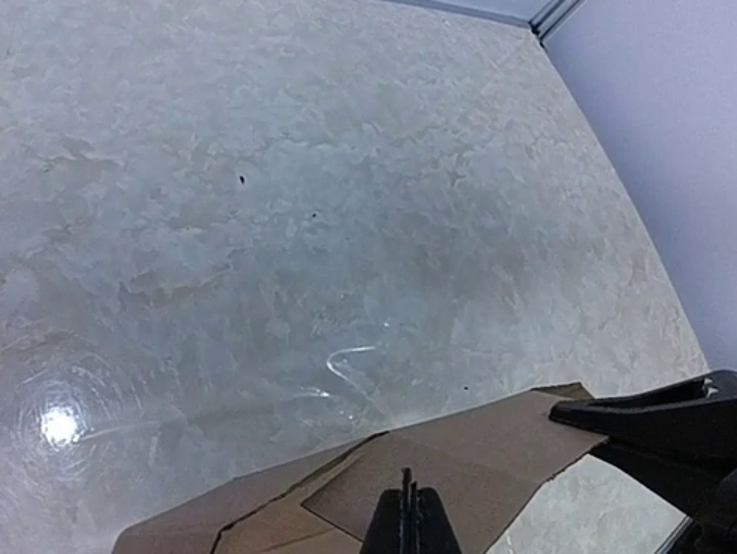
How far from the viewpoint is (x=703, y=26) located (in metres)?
0.578

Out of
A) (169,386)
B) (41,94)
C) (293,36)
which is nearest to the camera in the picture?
(169,386)

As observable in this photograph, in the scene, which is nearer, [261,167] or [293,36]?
[261,167]

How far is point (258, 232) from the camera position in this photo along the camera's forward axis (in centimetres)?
38.8

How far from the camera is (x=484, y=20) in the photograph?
0.687 m

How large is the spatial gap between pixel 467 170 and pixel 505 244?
0.085 meters

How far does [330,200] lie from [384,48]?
22.8 centimetres

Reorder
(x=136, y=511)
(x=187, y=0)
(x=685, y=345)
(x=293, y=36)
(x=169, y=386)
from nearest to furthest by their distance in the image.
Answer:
(x=136, y=511), (x=169, y=386), (x=187, y=0), (x=293, y=36), (x=685, y=345)

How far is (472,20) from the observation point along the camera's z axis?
0.670 metres

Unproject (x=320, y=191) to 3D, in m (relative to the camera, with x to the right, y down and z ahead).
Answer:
(-0.040, -0.070, 0.429)

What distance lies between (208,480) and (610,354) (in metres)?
0.418

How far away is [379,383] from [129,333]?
0.594 ft

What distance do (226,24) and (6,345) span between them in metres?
0.349

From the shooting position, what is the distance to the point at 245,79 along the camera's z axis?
44.0 cm

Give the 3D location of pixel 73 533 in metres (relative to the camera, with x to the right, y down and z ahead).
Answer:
(-0.173, 0.151, 0.251)

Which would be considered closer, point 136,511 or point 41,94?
point 136,511

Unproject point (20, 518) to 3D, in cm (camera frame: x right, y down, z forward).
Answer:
(-20.3, 14.2, 23.8)

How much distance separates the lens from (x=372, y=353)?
1.286ft

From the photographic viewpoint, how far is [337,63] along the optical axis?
1.654 ft

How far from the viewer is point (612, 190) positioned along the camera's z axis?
65.4 cm

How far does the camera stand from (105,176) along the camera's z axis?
34.7cm

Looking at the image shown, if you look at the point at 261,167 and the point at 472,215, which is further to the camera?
the point at 472,215

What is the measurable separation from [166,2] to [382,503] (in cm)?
49.9
